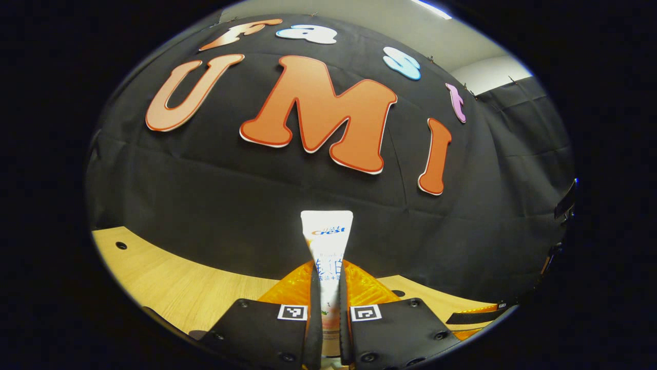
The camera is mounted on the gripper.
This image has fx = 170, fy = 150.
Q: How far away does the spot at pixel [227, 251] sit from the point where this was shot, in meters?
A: Roughly 0.339 meters
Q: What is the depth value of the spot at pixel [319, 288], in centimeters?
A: Roughly 8.9 centimeters
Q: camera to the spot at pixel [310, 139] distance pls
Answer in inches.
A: Roughly 14.2 inches
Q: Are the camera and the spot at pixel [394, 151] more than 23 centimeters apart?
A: Yes
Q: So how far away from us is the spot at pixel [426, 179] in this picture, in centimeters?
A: Roughly 48.8 centimeters
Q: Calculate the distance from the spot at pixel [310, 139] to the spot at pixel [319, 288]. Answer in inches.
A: Roughly 13.5 inches
